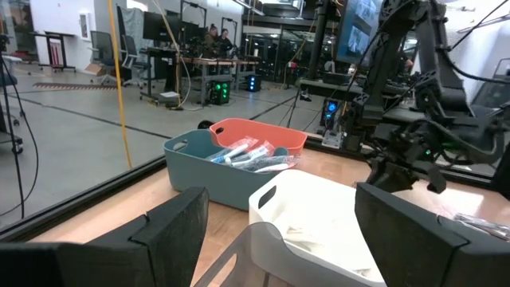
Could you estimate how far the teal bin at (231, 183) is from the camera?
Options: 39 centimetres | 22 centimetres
39 centimetres
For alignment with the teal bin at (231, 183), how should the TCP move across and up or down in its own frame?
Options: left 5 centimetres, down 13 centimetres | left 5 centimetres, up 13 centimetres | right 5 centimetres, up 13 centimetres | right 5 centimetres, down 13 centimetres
left 5 centimetres, down 13 centimetres
